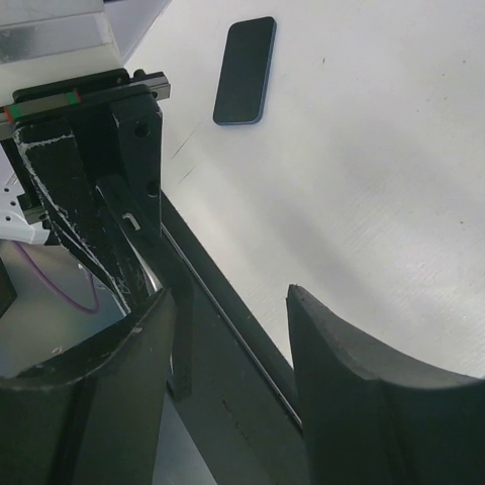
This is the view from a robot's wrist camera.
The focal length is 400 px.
The length of the phone is about 14.3 cm.
